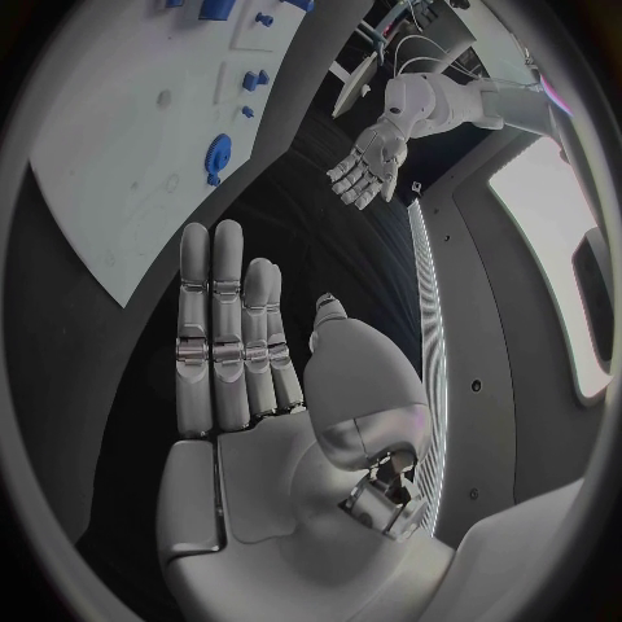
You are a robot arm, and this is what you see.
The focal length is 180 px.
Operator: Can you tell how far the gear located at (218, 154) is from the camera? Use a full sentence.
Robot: The range from the camera to the gear located at (218, 154) is 23 cm.
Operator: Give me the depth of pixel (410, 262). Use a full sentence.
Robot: As far as I can tell, pixel (410, 262) is 189 cm from the camera.
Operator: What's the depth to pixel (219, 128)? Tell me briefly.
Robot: The picture puts pixel (219, 128) at a depth of 20 cm.
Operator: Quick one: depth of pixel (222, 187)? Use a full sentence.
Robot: Relative to the camera, pixel (222, 187) sits at a depth of 34 cm.
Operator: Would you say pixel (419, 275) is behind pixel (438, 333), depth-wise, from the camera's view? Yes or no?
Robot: Yes
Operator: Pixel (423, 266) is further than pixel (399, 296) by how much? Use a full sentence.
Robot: In this image, pixel (423, 266) is behind pixel (399, 296) by roughly 54 cm.
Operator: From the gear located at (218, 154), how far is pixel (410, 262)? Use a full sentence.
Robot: The straight-line distance between the gear located at (218, 154) and pixel (410, 262) is 220 cm.
